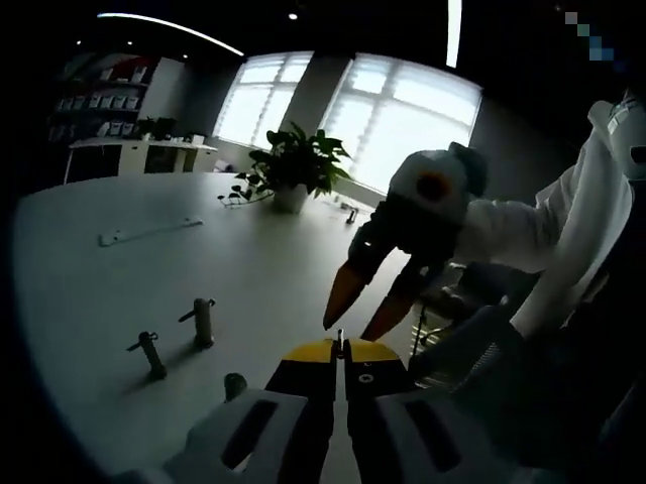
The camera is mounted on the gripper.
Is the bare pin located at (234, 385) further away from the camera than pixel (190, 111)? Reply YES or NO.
NO

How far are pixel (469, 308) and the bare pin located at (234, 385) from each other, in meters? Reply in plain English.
Straight-line distance, pixel (469, 308) to the bare pin located at (234, 385): 1.625 metres.

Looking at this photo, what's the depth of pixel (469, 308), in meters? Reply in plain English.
The distance from the camera to pixel (469, 308) is 1.309 metres.

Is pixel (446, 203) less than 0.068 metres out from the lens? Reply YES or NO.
NO

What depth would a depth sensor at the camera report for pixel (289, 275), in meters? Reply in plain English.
Seen from the camera, pixel (289, 275) lies at a depth of 0.434 metres.

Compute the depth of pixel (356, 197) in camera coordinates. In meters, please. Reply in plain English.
From the viewpoint of this photo, pixel (356, 197) is 2.459 metres away.

